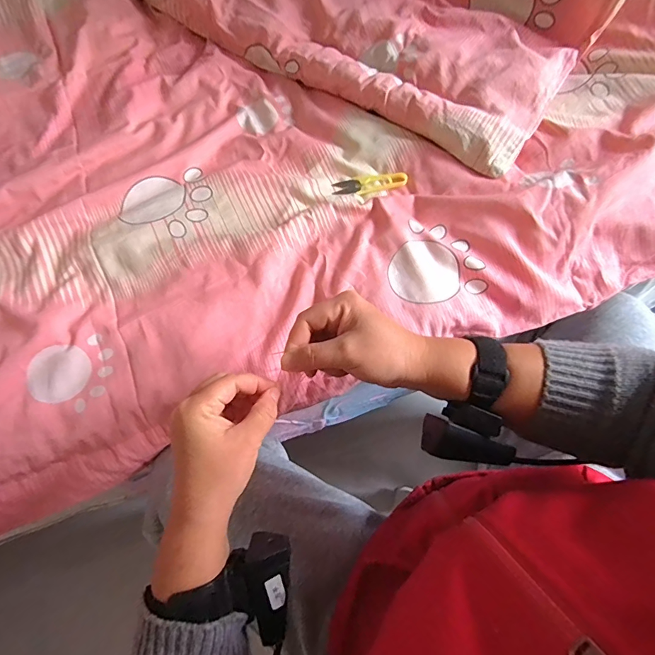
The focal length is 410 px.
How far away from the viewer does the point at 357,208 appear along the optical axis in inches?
19.22

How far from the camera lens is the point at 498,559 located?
0.224 metres

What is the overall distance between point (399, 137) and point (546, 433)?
395mm

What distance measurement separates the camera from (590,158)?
19.41 inches

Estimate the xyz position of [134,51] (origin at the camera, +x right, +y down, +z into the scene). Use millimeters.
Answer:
(-289, -411, 612)

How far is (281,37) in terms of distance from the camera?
0.579 m

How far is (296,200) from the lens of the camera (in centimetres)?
51.4

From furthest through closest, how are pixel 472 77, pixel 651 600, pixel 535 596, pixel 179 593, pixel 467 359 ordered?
pixel 472 77 → pixel 467 359 → pixel 179 593 → pixel 535 596 → pixel 651 600

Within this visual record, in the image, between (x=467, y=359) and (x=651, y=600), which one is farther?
(x=467, y=359)

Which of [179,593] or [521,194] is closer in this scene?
[179,593]

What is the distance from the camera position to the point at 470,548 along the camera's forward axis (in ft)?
0.799

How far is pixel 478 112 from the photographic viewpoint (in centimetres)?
49.5

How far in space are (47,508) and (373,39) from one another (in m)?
0.698

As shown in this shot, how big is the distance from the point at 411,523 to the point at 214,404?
0.226m

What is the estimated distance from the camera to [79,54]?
1.987 ft

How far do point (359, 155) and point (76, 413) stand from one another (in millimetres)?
444

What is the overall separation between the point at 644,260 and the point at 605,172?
0.379ft

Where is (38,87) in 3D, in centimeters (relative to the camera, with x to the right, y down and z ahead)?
(-42.4, -35.2, 60.1)

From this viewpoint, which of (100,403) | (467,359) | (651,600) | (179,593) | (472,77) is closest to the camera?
(651,600)

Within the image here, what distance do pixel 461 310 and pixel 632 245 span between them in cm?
22.7

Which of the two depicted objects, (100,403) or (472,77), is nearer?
(100,403)

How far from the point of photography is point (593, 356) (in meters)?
0.320

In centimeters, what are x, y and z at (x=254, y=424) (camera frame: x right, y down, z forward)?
(-5.5, 7.2, 30.6)
